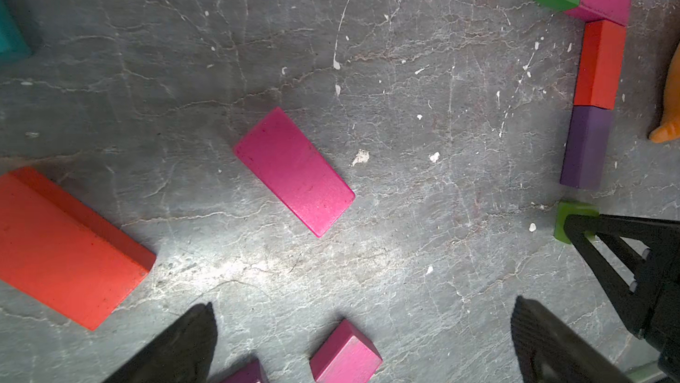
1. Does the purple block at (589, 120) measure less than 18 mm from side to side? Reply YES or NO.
NO
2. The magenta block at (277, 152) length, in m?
0.060 m
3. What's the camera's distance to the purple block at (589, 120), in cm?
23.6 cm
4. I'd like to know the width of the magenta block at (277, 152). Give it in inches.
1.1 in
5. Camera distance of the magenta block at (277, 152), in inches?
5.8 in
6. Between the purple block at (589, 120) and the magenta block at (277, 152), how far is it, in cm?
23.1 cm
